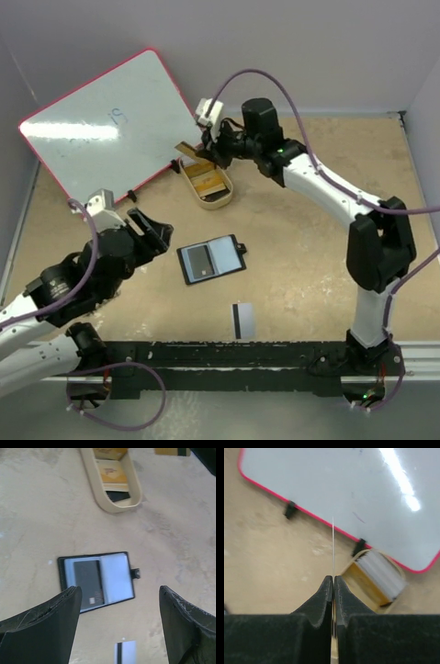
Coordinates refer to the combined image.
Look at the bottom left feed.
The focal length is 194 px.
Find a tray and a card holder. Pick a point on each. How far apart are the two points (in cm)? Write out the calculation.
Tray: at (116, 509), depth ≈ 39.5 cm
Card holder: at (116, 578), depth ≈ 39.3 cm
Gap across the image ≈ 14.2 cm
Depth gap = 39.5 - 39.3 = 0.2 cm
Distance = √(gap across the image² + depth gap²) = √(14.2² + 0.2²) = 14.2 cm
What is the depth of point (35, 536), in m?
0.319
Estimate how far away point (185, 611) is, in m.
0.093
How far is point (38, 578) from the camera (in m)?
0.314
